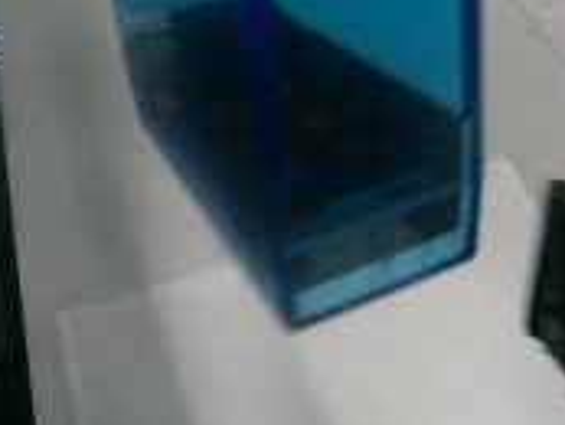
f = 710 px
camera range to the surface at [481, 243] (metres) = 0.218
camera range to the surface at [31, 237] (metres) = 0.231
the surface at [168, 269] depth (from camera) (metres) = 0.221
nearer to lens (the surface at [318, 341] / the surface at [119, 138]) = surface at [318, 341]
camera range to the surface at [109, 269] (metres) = 0.222
